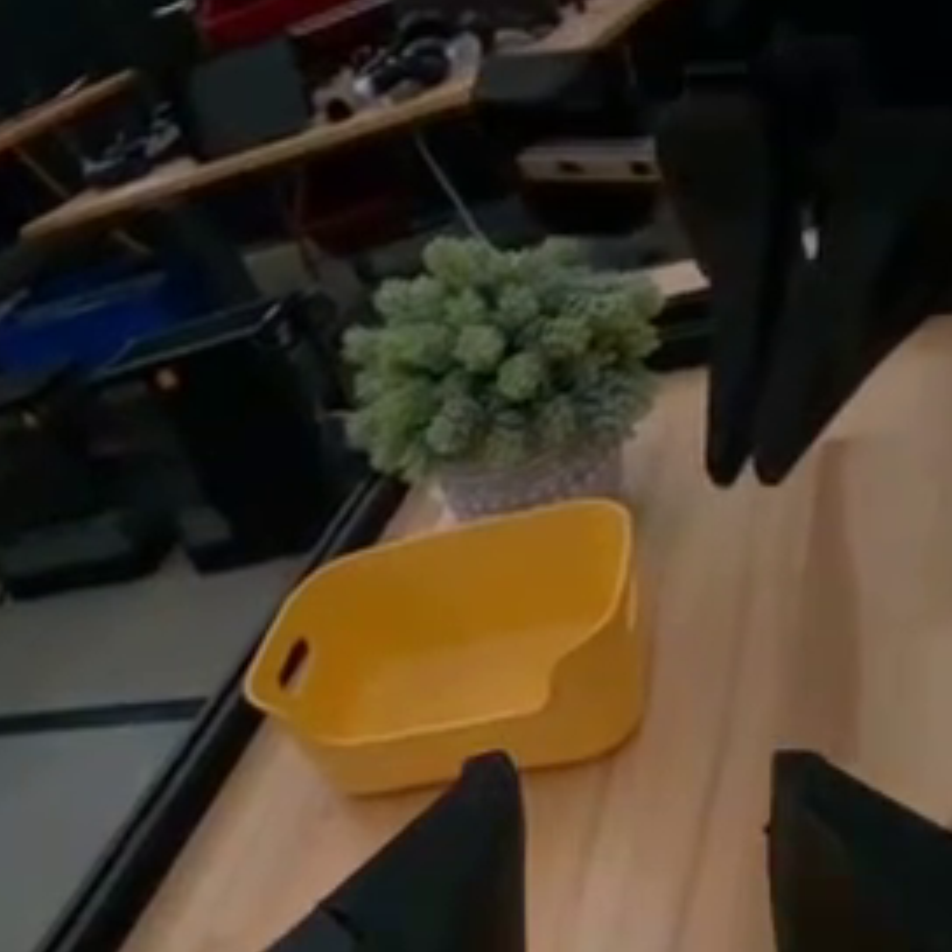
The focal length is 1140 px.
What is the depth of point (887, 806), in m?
0.092
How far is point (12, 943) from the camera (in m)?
1.857
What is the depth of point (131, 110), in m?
3.482
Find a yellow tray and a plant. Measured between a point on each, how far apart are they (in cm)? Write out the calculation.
Yellow tray: at (453, 649), depth ≈ 51.2 cm
Plant: at (498, 365), depth ≈ 49.5 cm
Gap in the image plane ≈ 12.6 cm
Depth gap = 51.2 - 49.5 = 1.7 cm
Distance = sqrt(gap in the image plane^2 + depth gap^2) = sqrt(12.6^2 + 1.7^2) = 12.7 cm
